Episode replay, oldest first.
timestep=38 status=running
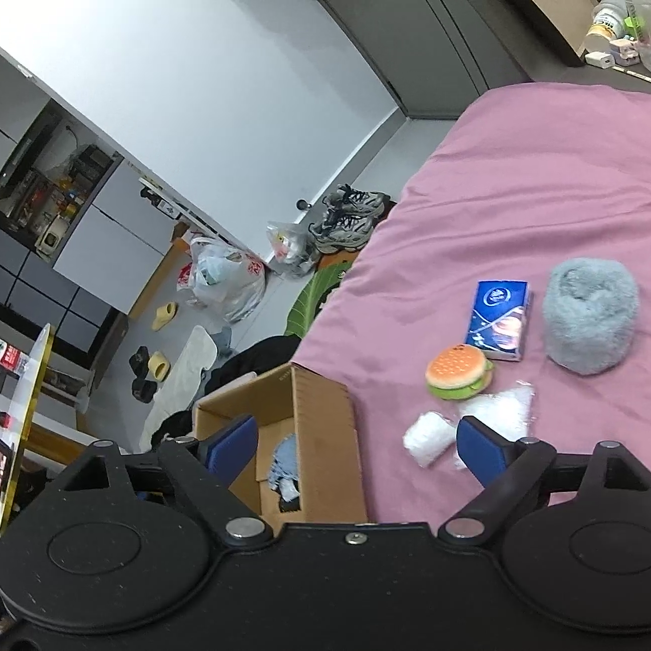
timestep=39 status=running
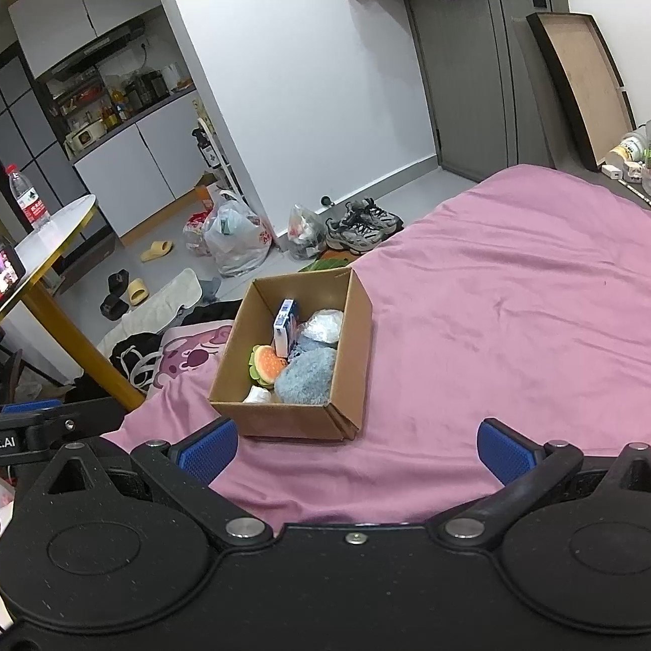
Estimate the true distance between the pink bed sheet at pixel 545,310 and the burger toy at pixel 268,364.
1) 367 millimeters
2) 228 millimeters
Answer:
1
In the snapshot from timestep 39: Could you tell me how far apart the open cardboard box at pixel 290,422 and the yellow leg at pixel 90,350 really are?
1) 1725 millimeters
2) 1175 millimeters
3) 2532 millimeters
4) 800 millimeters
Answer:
4
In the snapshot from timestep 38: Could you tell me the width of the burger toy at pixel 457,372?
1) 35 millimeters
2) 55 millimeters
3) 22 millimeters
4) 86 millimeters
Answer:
2
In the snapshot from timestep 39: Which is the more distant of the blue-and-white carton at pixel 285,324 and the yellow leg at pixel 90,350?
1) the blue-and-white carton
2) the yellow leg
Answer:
2
